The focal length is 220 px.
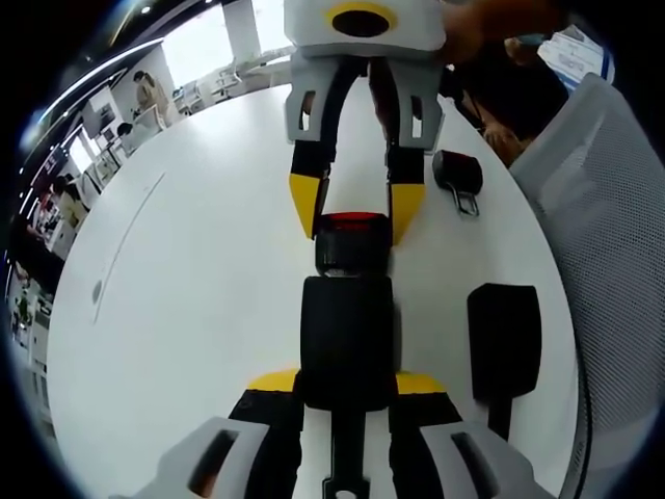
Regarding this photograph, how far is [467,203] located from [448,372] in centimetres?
15.5

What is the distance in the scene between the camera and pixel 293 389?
0.082 m

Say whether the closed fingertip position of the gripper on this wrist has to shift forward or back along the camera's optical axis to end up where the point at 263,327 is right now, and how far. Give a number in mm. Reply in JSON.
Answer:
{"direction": "forward", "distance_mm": 26}

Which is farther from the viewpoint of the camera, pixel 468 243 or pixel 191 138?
pixel 191 138

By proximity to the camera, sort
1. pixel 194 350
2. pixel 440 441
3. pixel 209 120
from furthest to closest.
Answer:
pixel 209 120 → pixel 194 350 → pixel 440 441

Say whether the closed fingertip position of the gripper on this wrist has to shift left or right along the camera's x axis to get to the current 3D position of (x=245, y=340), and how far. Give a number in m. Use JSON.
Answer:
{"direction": "left", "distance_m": 0.071}

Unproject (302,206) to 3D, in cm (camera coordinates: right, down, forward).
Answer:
(-2.6, -4.0, 14.5)

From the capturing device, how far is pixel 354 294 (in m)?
0.111

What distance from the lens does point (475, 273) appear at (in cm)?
15.0

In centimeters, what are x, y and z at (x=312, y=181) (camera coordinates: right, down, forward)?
(-1.9, -5.4, 13.4)

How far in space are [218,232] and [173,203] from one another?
125mm

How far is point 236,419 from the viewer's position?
5.6 cm

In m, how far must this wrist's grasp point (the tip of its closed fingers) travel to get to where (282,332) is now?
0.052

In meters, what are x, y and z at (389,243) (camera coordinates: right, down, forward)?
(0.033, -0.015, 0.151)

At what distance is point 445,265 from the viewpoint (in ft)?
0.509

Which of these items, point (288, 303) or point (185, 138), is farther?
point (185, 138)

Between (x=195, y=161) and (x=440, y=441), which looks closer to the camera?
(x=440, y=441)

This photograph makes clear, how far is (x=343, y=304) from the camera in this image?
11.0 cm

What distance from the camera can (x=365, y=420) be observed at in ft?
0.330

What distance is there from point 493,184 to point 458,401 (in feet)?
0.746

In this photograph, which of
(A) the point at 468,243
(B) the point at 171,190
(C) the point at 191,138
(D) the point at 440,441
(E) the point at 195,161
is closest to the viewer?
(D) the point at 440,441

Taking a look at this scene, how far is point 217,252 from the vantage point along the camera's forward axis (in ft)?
0.578

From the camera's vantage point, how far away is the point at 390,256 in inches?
6.39

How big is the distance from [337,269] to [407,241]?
6.4cm

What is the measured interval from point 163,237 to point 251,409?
0.235m

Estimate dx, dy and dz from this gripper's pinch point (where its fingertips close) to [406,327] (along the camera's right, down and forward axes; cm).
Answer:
(3.9, -1.7, 2.0)

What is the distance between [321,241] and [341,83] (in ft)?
0.364
